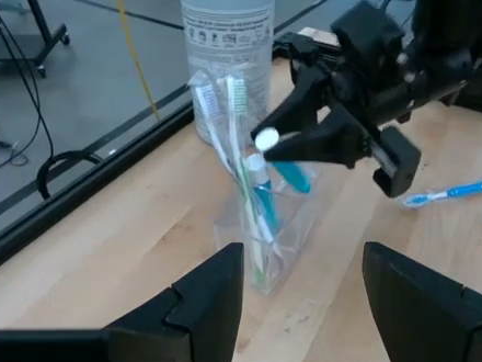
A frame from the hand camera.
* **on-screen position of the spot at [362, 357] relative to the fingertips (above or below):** Below.
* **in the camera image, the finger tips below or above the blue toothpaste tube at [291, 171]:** Below.
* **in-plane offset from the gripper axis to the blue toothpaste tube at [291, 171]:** 1.2 cm right, then 4.7 cm down.
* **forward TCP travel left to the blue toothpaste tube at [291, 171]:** 24.8 cm.
